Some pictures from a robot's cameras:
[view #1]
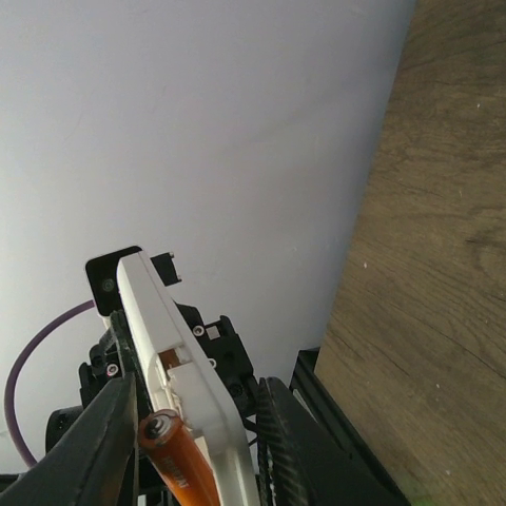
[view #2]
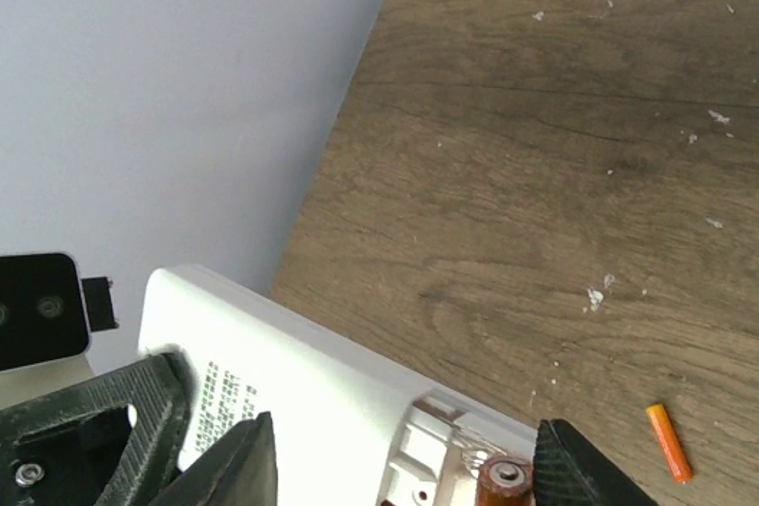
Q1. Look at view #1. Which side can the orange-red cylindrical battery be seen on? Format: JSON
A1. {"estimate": "left"}

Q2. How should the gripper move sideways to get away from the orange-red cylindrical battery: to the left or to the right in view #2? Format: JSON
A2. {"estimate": "left"}

